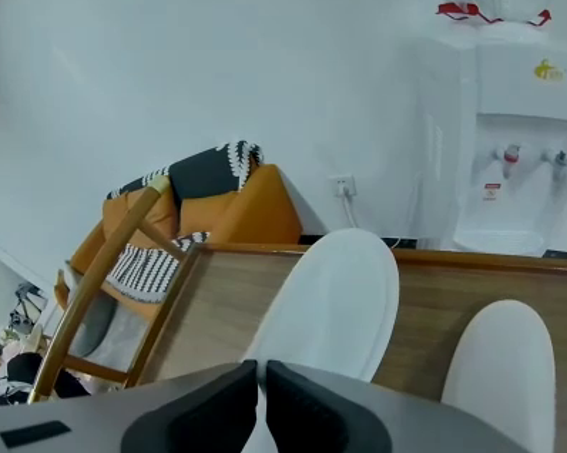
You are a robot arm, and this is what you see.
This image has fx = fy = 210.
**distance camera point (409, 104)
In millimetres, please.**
527

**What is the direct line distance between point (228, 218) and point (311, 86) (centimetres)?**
46.8

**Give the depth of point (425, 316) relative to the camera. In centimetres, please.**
18.1

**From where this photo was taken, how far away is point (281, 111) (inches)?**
26.8

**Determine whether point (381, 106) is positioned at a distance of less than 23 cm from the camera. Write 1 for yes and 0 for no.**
0

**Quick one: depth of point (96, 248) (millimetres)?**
1422

